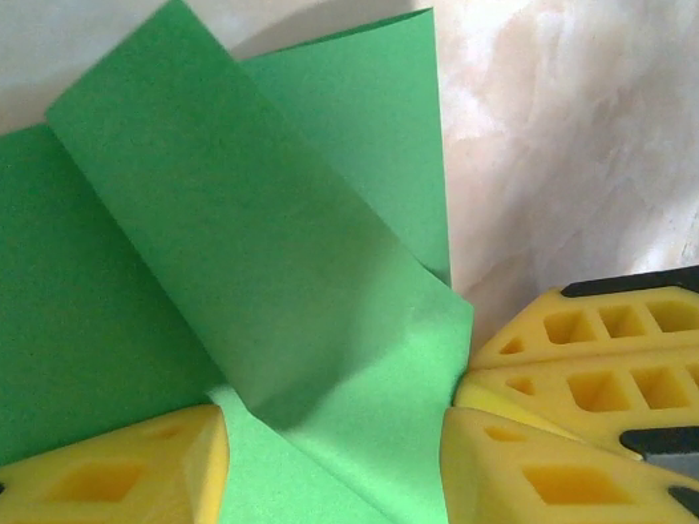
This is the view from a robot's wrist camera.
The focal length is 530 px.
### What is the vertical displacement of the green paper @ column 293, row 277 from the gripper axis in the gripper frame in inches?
That's 1.2 inches up, gripper frame.

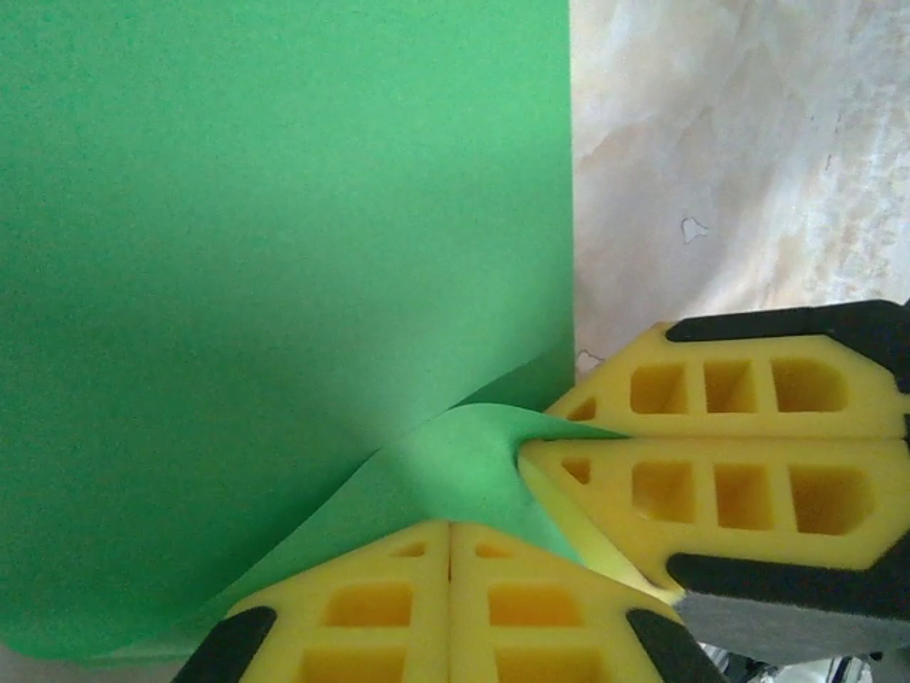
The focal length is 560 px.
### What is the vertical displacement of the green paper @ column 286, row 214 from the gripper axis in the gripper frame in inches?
That's 2.2 inches up, gripper frame.

